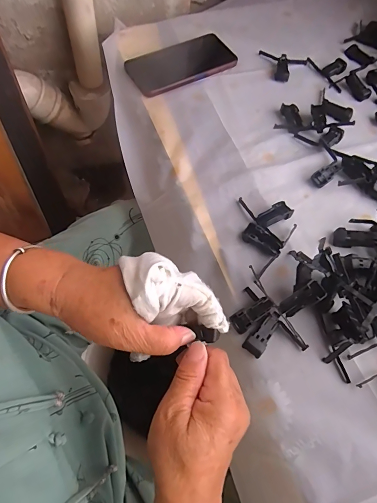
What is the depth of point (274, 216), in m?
0.40
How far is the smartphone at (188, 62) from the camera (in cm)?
51.9
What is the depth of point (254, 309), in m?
0.34
